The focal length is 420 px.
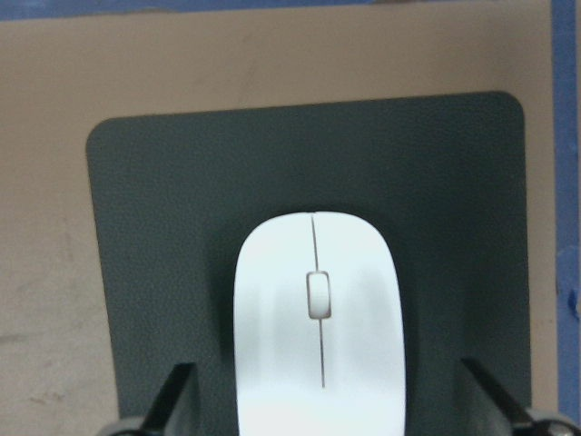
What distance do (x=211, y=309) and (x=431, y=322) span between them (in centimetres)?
8.7

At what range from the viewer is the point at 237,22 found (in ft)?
0.503

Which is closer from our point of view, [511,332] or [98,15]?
[98,15]

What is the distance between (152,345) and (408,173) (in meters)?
0.118

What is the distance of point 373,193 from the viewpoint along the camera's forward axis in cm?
16.2

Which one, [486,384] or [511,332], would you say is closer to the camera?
[486,384]

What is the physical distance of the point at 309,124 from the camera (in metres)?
0.158

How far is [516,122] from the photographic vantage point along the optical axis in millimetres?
163

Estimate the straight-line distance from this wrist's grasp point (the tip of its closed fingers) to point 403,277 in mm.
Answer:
47

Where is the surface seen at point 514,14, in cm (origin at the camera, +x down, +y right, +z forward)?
(-7.8, 8.4, 16.0)

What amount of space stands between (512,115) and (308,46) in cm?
8.3

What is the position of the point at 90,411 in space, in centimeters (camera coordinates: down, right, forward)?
(7.5, -7.8, 16.2)

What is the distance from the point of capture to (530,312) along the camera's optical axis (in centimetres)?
17.1

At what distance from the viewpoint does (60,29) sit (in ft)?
0.489

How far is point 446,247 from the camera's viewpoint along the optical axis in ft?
0.544

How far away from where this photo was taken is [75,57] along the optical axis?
150mm

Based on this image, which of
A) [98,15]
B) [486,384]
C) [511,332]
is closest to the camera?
[486,384]

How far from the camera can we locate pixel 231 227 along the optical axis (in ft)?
0.524

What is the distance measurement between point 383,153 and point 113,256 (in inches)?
4.29

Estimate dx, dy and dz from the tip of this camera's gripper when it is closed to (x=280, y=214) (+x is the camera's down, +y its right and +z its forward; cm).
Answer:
(-5.9, -1.6, 0.0)

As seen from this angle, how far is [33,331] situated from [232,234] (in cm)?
8.3

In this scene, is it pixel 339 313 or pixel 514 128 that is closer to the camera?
pixel 339 313

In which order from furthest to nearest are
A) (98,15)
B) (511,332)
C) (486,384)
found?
(511,332)
(98,15)
(486,384)

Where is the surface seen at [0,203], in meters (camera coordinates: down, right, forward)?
(-0.005, -0.106, 0.153)

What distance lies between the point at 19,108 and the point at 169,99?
0.053 metres

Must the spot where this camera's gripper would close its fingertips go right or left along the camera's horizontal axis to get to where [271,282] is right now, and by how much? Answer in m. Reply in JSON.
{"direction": "left", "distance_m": 0.019}
